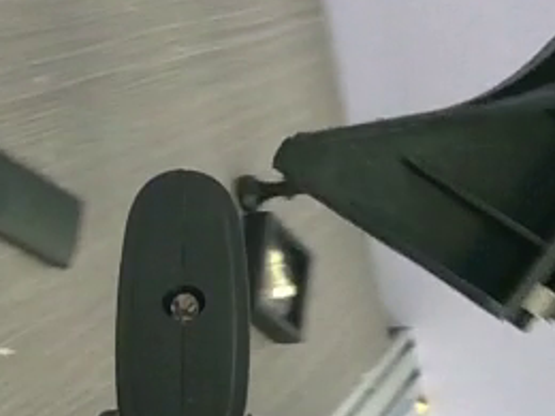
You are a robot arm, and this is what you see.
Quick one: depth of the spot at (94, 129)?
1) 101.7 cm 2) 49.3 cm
2) 49.3 cm
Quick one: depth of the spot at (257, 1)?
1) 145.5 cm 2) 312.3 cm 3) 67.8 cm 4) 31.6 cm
3) 67.8 cm
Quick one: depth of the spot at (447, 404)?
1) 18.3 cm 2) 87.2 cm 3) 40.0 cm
2) 87.2 cm
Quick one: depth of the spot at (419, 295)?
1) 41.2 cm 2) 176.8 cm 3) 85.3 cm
3) 85.3 cm
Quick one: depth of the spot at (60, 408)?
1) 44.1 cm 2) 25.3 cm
1) 44.1 cm
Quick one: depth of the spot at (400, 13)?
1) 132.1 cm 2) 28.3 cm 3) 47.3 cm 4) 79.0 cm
4) 79.0 cm
